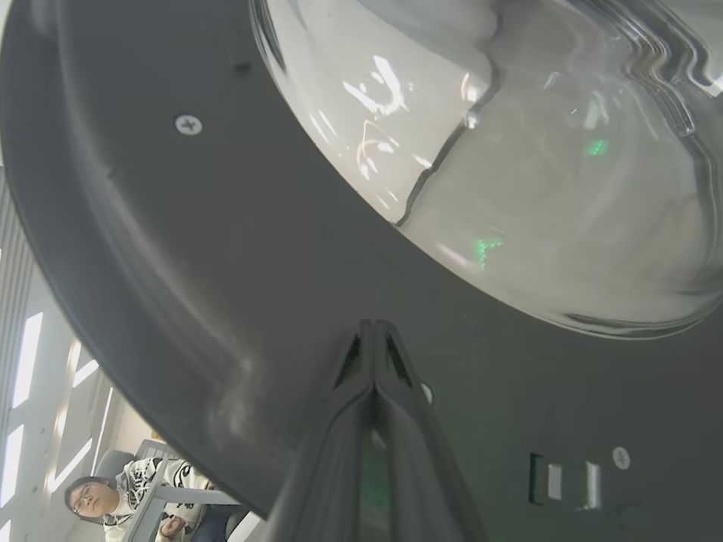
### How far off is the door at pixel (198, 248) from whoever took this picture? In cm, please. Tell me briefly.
The door at pixel (198, 248) sits about 11.0 cm away.

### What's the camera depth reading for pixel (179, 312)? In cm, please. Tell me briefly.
10.0 cm from the camera.

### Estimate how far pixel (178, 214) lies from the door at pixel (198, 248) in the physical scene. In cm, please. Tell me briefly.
It's about 1.3 cm.

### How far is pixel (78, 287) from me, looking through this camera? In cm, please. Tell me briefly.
I'd estimate 9.4 cm.

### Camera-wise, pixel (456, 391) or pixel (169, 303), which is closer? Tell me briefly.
Pixel (169, 303) is nearer the lens.

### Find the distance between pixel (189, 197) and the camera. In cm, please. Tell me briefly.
I'd estimate 11.6 cm.

